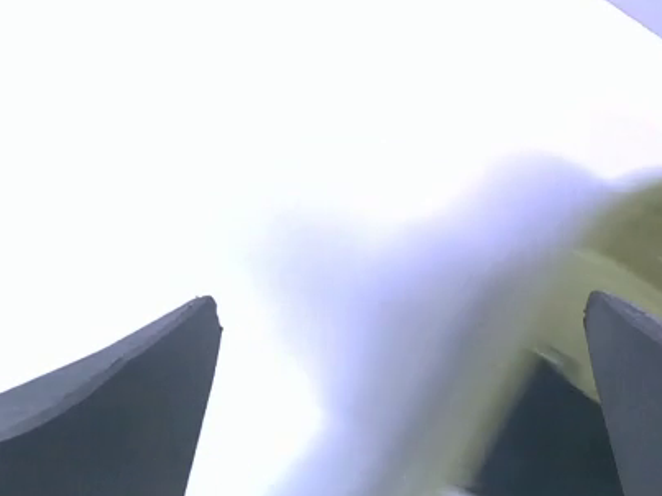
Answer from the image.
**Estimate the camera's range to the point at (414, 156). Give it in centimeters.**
42.9 cm from the camera.

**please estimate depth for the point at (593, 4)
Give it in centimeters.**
It's about 45.2 cm away.

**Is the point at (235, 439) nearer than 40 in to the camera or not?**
yes

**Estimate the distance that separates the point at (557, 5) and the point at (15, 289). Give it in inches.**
That's roughly 16.1 in.

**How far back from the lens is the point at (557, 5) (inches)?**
Maybe 17.7 in.

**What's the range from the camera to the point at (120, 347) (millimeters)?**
Roughly 115 mm.

